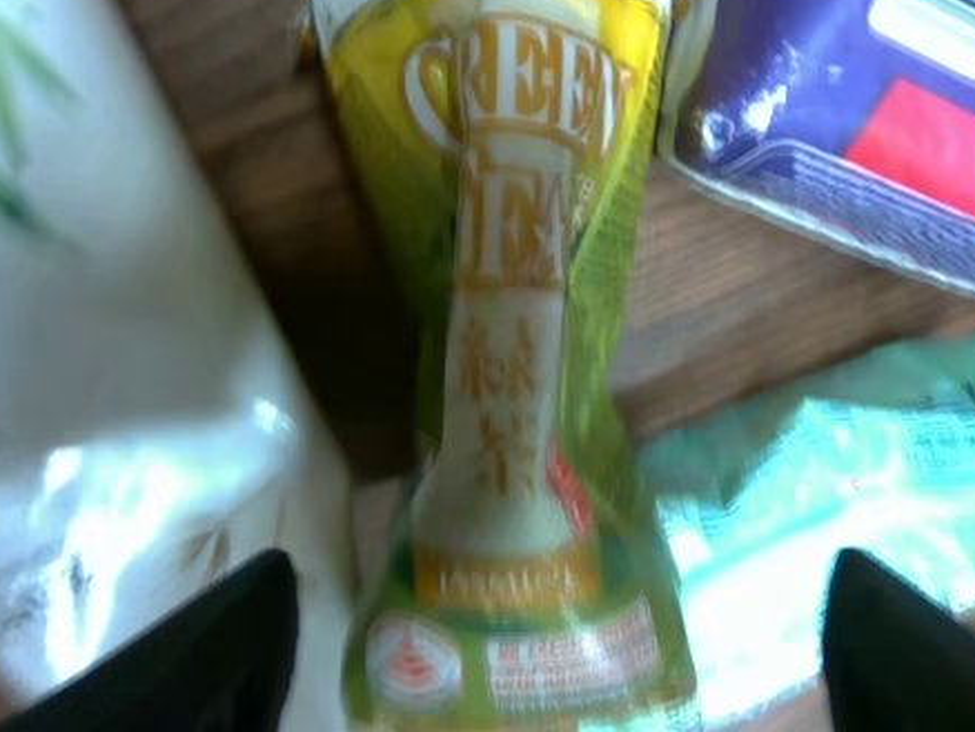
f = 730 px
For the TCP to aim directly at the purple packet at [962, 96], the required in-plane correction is 54 mm right and 59 mm up.
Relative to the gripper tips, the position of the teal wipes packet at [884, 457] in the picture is higher.
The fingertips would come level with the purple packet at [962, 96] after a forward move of 26 mm.
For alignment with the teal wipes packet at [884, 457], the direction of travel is right.
